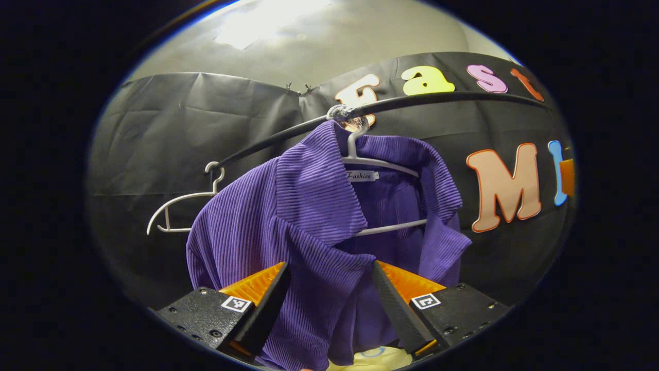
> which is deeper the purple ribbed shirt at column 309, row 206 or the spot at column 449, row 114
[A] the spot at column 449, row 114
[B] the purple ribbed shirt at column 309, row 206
[A]
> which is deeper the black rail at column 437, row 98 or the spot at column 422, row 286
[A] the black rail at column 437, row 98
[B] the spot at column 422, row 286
[A]
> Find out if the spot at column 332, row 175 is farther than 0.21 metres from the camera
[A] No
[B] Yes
[A]
